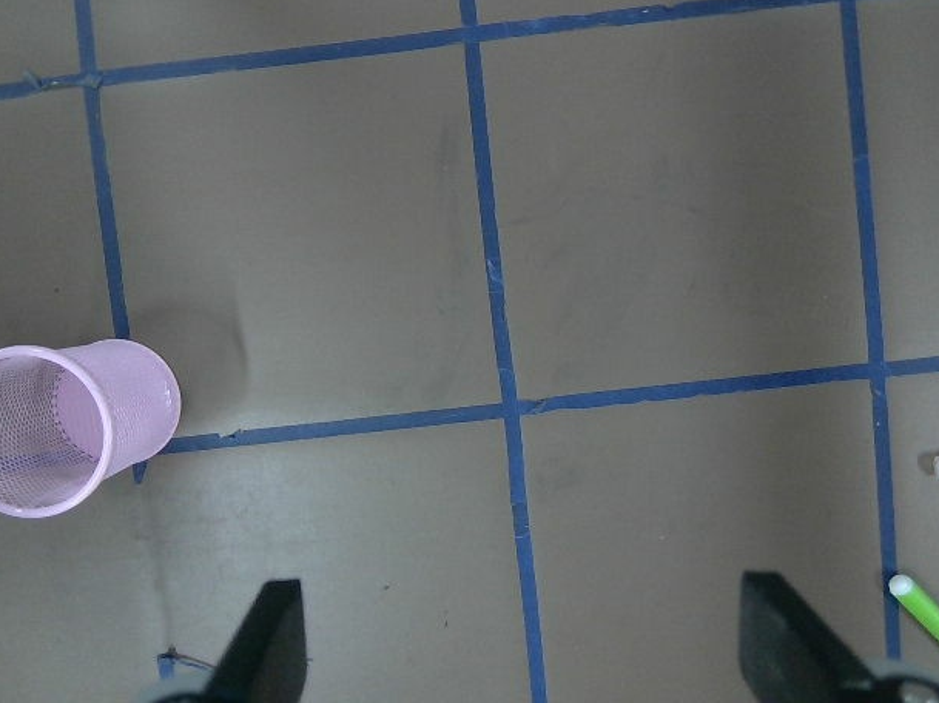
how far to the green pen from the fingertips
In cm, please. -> Distance from the fingertips to the green pen: 42.1 cm.
